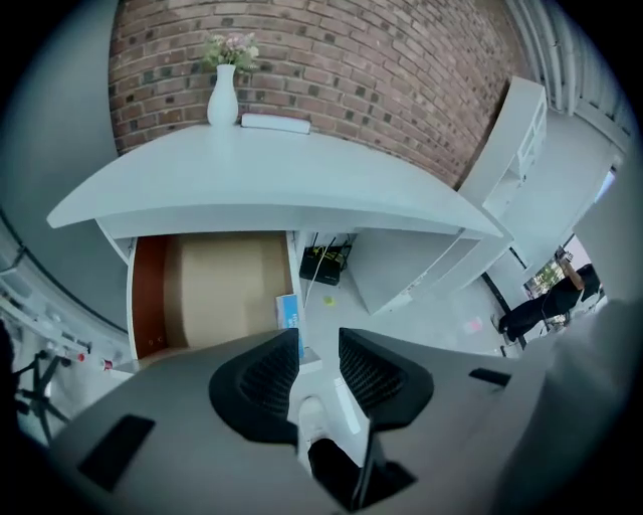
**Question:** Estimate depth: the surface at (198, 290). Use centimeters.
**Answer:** 27.7 centimeters

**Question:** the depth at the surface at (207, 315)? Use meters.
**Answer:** 0.269 meters

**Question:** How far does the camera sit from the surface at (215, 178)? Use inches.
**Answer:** 5.4 inches

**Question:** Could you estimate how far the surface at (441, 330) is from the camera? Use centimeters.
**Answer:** 94.5 centimeters

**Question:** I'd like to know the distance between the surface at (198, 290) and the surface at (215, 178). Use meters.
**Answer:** 0.261 meters

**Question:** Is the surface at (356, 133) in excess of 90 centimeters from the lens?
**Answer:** nope

